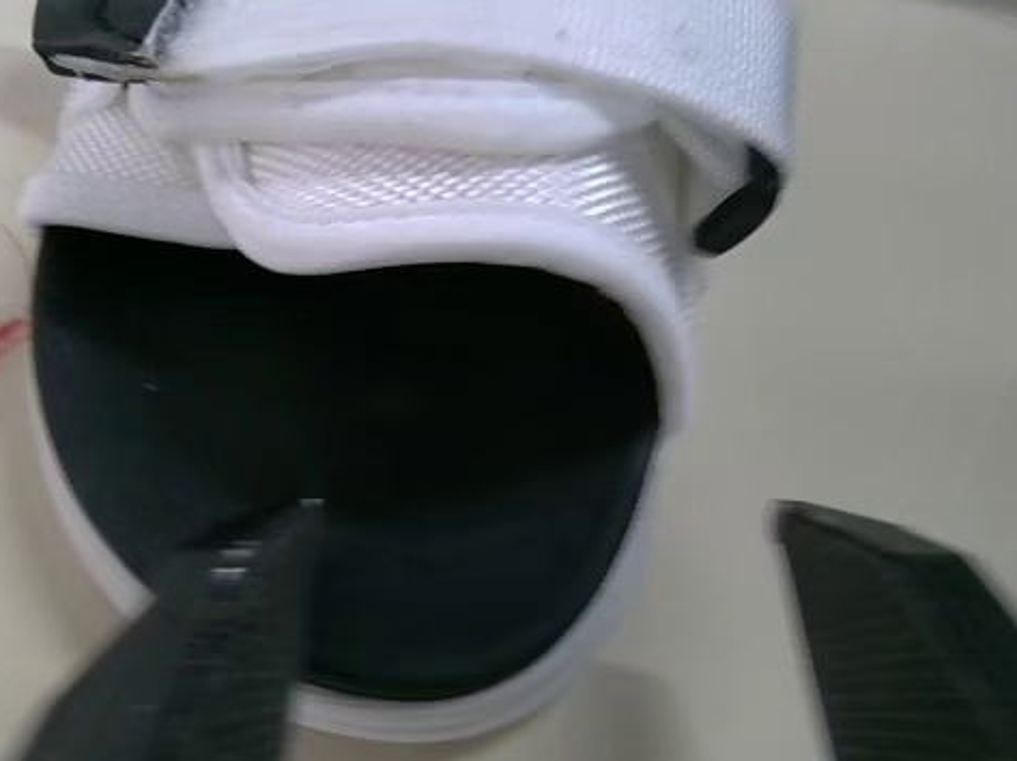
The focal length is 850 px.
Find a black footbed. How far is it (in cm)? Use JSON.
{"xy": [484, 560], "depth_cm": 10.7}
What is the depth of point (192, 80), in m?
0.101
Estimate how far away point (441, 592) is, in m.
0.105
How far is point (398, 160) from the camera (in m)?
0.095
